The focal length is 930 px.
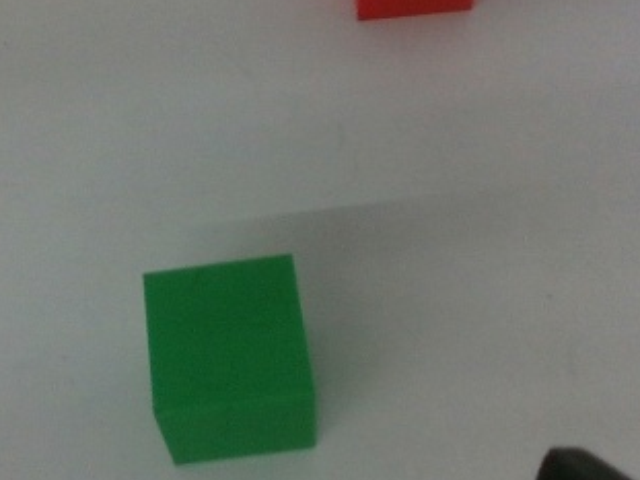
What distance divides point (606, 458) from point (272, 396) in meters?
0.122

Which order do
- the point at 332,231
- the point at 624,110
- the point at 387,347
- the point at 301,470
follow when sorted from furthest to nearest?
the point at 624,110, the point at 332,231, the point at 387,347, the point at 301,470

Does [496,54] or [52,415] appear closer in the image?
[52,415]

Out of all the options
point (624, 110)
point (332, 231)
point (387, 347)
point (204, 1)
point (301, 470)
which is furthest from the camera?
point (204, 1)

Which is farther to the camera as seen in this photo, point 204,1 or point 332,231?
point 204,1

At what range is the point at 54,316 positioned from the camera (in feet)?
1.137

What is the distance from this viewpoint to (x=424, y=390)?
33.8 centimetres

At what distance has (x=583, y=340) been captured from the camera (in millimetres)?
350

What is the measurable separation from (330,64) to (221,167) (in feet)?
0.232

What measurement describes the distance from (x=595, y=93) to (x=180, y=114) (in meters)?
0.172

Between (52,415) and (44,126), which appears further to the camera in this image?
(44,126)

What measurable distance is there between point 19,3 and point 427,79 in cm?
19.0

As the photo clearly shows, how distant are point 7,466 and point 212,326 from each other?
96mm

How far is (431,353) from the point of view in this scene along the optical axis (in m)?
0.345

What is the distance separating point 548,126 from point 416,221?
71 millimetres

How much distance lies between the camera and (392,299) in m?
0.355

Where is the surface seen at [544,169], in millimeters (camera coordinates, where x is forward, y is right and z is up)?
(387, 88, 27)

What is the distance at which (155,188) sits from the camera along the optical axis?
37.7 cm

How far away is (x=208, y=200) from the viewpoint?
375 mm

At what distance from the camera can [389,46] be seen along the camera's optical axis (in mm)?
418

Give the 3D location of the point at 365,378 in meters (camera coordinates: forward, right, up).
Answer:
(0.339, 0.016, -0.050)

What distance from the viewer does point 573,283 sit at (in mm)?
362

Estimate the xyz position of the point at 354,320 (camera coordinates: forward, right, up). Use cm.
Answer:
(35.0, 1.3, -3.0)
